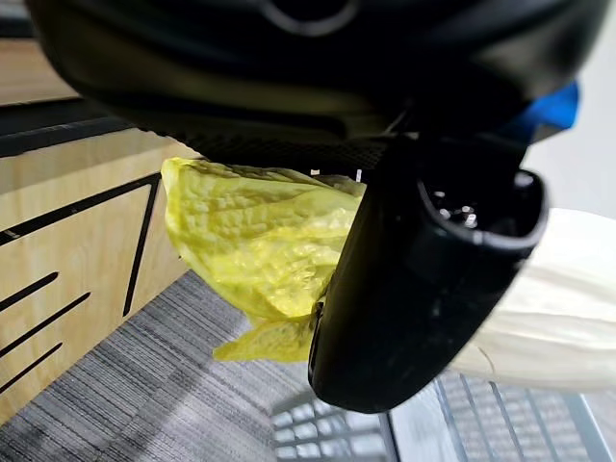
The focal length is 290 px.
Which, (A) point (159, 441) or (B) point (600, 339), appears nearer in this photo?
(B) point (600, 339)

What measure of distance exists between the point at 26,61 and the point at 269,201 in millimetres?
164

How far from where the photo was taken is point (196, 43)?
0.144ft

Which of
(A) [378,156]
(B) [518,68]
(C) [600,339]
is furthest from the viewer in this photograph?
(C) [600,339]

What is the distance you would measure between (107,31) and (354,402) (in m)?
0.09

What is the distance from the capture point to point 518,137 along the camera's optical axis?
53 millimetres

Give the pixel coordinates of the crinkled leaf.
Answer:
(250, 241)

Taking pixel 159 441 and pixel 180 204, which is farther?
pixel 159 441

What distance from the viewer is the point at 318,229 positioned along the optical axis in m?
0.10

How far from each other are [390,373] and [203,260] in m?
0.07

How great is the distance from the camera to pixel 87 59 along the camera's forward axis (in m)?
0.05

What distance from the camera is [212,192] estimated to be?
0.09 m

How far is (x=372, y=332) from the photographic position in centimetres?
6.3

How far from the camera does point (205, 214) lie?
93 mm

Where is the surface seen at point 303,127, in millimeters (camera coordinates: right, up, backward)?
(-4, 23, -59)

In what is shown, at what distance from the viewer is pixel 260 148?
76 mm

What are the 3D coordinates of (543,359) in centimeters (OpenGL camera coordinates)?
(10.2, -5.5, -13.5)

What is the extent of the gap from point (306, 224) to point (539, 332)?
4.74 inches
